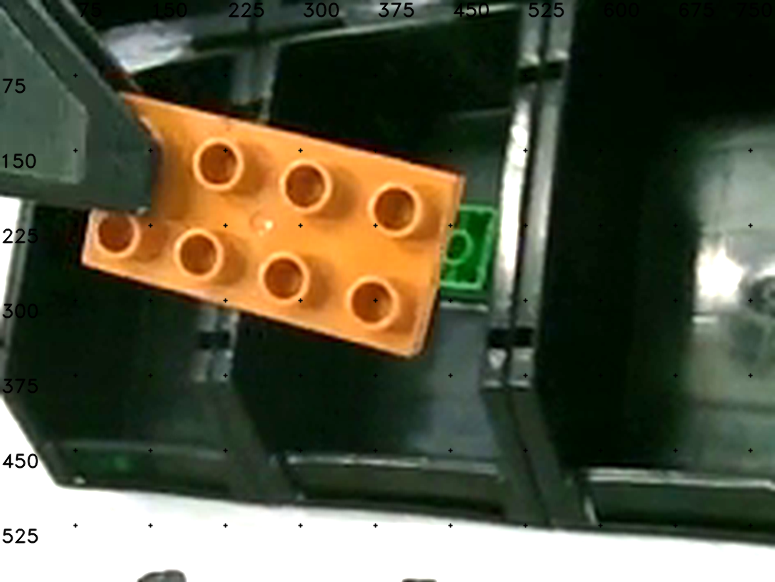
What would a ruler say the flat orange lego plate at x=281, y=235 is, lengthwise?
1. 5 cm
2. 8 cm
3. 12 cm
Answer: 1
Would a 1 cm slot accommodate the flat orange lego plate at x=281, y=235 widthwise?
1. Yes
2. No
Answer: 2
